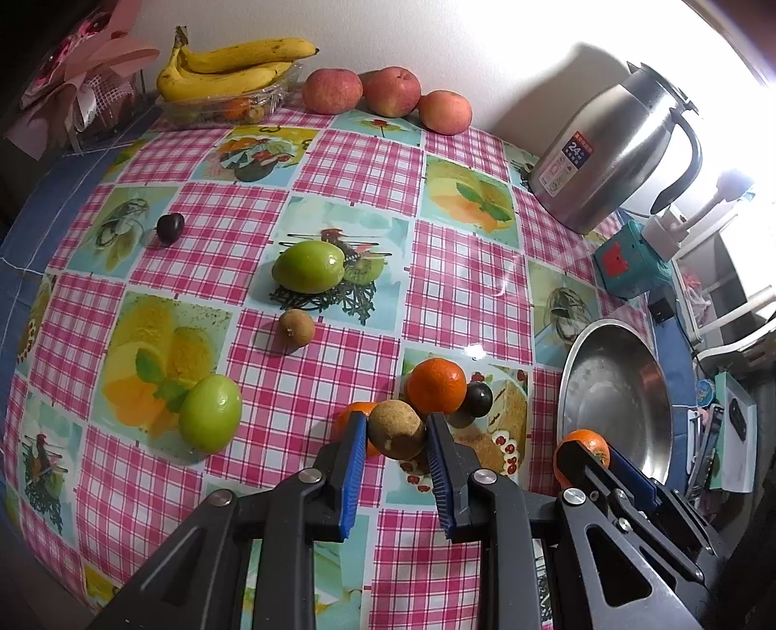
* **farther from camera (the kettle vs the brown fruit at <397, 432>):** The kettle.
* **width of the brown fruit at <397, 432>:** 2.1 centimeters.
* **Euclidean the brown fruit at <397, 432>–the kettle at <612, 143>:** 37.1 centimeters.
